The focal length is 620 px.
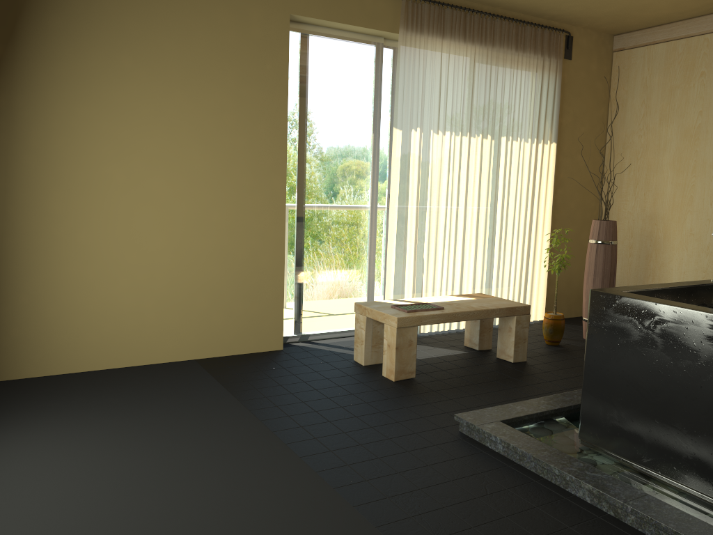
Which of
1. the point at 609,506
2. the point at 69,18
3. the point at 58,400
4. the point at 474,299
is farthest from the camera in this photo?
the point at 474,299

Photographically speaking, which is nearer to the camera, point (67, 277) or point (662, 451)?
point (662, 451)

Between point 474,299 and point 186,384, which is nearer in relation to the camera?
point 186,384

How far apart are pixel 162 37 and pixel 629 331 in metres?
3.08

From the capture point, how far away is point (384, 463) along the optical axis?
265 centimetres

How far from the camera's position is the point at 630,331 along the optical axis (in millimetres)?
2622

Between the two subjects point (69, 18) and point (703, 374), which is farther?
point (69, 18)

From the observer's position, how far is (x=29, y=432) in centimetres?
284

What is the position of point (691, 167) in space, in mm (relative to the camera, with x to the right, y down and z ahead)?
(2796, -757, 5160)

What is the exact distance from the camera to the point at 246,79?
4052mm

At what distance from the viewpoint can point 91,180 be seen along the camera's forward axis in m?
3.66

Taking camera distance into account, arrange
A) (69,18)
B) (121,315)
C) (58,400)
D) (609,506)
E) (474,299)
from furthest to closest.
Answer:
(474,299), (121,315), (69,18), (58,400), (609,506)

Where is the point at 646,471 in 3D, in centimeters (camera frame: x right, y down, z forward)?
(121, 89, 258)

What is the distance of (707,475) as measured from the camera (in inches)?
92.6

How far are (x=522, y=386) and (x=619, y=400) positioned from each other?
110cm

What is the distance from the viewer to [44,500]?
2.25 meters

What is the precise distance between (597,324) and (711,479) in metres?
0.74

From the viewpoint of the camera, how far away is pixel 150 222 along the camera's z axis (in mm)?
3852

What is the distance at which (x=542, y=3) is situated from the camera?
4.88 metres

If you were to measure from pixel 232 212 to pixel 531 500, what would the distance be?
2.61m

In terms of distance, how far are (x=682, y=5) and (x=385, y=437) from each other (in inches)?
163

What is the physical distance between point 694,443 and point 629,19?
4061mm

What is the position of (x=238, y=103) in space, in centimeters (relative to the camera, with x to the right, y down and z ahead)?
(-77, -101, 405)
